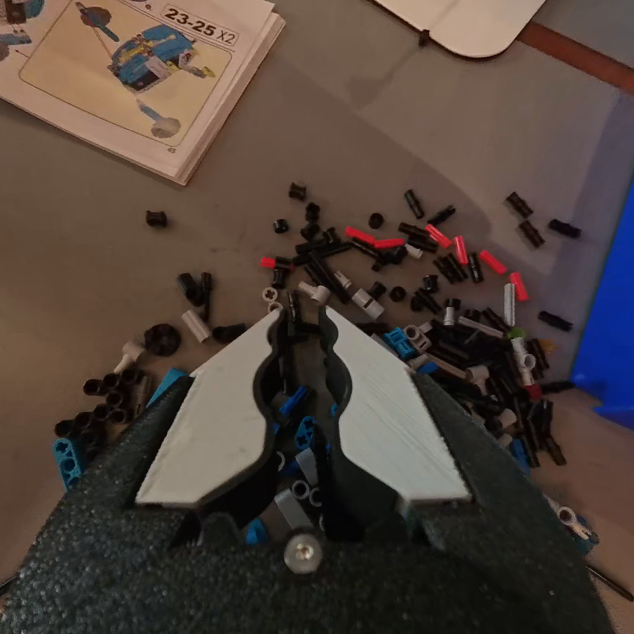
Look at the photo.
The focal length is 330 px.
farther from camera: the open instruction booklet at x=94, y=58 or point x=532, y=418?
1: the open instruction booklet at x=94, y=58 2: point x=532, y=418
1
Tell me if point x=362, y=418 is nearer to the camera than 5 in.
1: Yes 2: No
1
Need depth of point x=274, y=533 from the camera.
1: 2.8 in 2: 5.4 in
2
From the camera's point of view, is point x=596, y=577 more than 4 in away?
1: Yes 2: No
1
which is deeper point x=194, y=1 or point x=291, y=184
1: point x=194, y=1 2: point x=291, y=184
1
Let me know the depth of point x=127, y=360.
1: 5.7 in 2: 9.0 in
1
